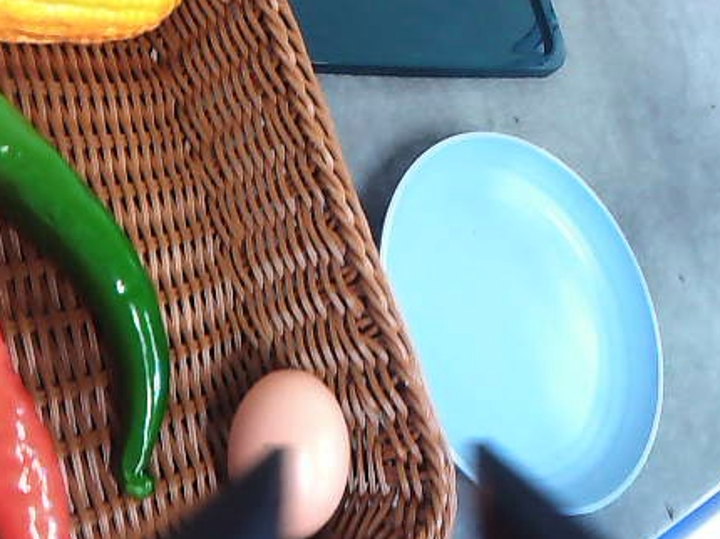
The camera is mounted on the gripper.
**Quick check: how far is the spot at (442, 203) from the spot at (339, 46)? (in cm)**
9.8

**What distance is there between the spot at (216, 519) and the spot at (427, 431)? (in cm)**
18.6

**Which of the two, the spot at (514, 477) or the spot at (14, 335), is further from the camera?**
spot at (14, 335)

